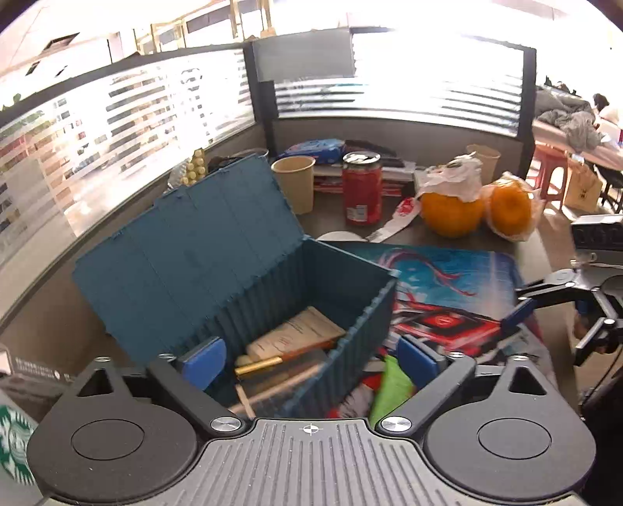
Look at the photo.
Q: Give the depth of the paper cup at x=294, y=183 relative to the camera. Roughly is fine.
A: 19 in
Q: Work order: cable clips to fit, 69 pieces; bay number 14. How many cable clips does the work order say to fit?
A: The work order says to fit 69 cable clips.
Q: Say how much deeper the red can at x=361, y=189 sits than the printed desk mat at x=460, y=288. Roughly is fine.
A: 3 in
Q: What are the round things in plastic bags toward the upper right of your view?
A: Orange-coloured fruits.
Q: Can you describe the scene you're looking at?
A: My gripper is facing a cluttered desk by windows with blinds, where an open container holds a few items. Behind and beside it are a drink can, cups, bagged round fruit and a colourful printed surface. Another table and a stool are visible in the background.
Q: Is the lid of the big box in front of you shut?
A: No, its lid is open.
